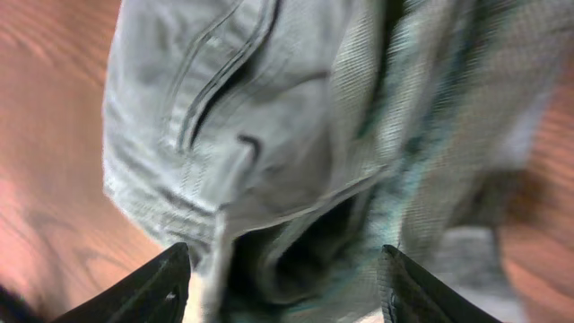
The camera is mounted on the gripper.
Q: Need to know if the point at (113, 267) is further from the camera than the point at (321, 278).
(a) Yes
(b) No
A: a
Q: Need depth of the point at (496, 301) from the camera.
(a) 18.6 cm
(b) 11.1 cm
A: a
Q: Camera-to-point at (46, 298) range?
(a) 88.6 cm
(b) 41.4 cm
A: b
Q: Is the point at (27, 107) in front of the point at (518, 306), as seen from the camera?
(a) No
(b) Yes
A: a
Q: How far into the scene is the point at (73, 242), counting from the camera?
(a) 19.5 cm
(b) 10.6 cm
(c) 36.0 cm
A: c
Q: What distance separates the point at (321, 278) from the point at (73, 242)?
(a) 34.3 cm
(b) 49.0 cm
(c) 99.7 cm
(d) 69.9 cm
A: a
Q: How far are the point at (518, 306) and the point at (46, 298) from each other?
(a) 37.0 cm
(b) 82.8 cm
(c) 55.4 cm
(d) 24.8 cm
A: c
